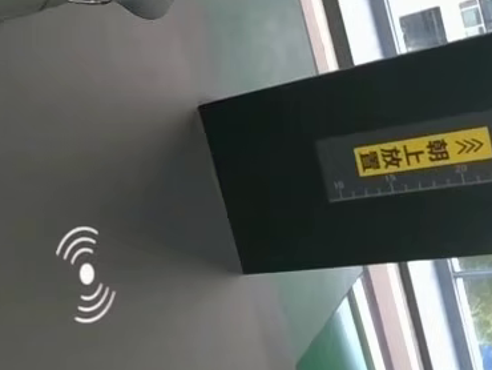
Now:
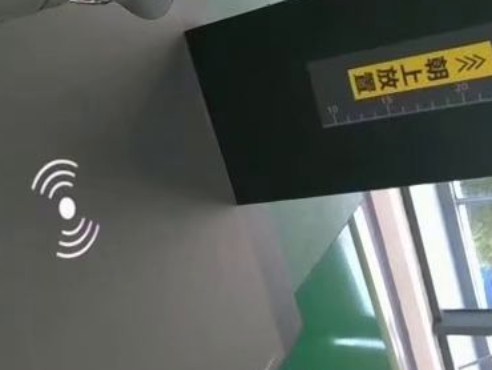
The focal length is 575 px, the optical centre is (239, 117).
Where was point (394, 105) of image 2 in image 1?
[397, 183]
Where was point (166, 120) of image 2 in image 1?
[179, 190]
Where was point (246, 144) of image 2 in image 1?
[254, 215]
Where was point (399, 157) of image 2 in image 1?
[402, 234]
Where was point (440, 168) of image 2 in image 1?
[441, 245]
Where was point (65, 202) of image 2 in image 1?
[85, 268]
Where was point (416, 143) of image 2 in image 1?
[418, 220]
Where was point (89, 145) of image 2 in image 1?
[105, 210]
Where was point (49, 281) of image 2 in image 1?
[66, 346]
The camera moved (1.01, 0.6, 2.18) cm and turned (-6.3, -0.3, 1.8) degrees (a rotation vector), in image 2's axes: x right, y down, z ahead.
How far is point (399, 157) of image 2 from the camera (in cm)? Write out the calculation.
In image 1: (402, 234)
Lens distortion: small
With the camera's turn undone = (402, 234) rotated by (6.3, 0.3, -1.8) degrees = (405, 164)
Parallax in y = 164 − 157 = 7 px, too small to triangulate
Depth by eye ≈ 37.8 cm
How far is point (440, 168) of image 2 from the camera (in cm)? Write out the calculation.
In image 1: (441, 245)
Lens distortion: small
With the camera's turn undone = (441, 245) rotated by (6.3, 0.3, -1.8) degrees = (444, 174)
Parallax in y = 174 − 168 = 6 px, too small to triangulate
Depth by eye ≈ 36.8 cm
